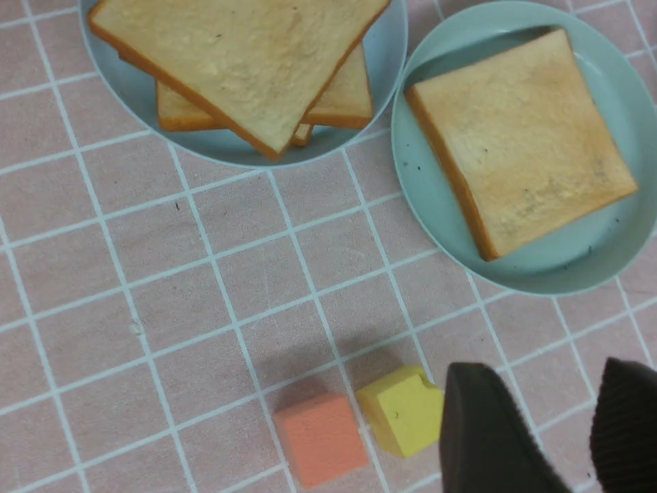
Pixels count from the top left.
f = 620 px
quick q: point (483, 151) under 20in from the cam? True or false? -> true
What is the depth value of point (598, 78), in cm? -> Around 42.4cm.
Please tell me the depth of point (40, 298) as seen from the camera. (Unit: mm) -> I'd estimate 320mm.
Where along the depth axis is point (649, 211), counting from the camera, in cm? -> Maybe 40.7cm.
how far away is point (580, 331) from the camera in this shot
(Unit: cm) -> The camera is 39.5cm from point (580, 331).
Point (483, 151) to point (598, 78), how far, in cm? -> They're about 11.5cm apart.
